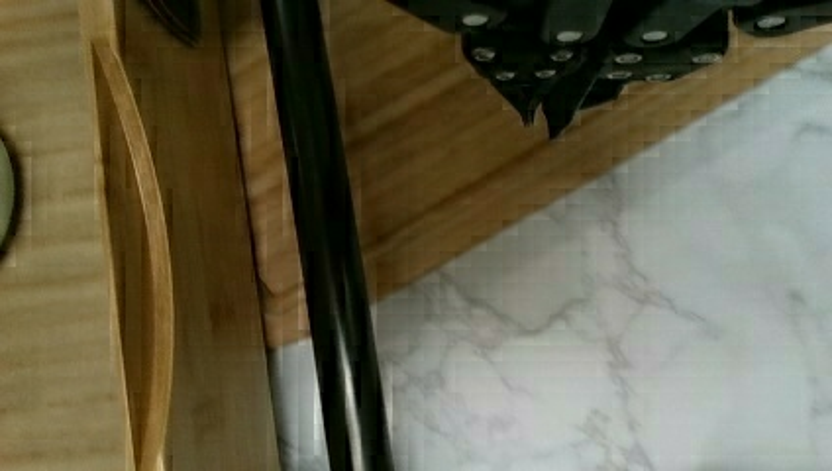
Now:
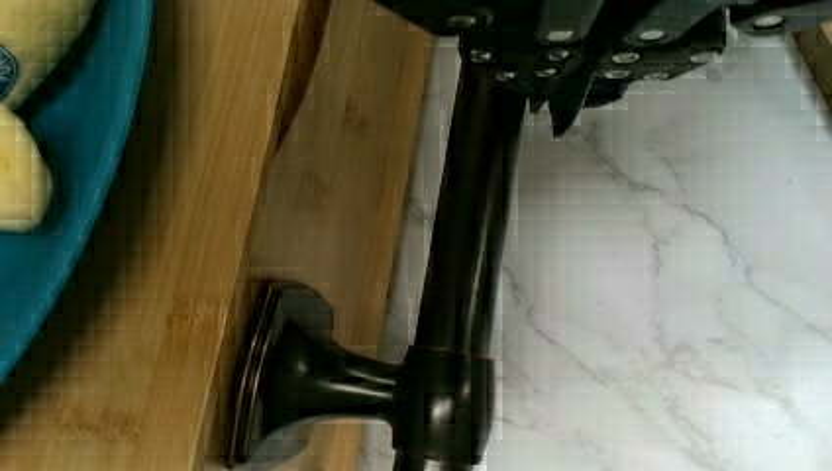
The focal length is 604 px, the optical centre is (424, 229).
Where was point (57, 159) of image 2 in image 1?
out of view
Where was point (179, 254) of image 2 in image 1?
out of view
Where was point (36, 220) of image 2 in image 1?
out of view
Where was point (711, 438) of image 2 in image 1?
out of view
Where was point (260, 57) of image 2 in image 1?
out of view
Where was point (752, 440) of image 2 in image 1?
out of view
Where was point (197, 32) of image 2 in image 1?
out of view
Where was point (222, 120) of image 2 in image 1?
out of view
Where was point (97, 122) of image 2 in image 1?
out of view
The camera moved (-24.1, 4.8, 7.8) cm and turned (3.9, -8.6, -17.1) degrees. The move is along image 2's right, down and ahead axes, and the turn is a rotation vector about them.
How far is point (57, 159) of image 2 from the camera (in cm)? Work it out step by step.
In image 1: out of view, so can't triangulate
Depth ≈ 13.5 cm
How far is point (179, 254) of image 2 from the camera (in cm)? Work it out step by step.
In image 1: out of view, so can't triangulate
Depth ≈ 13.5 cm
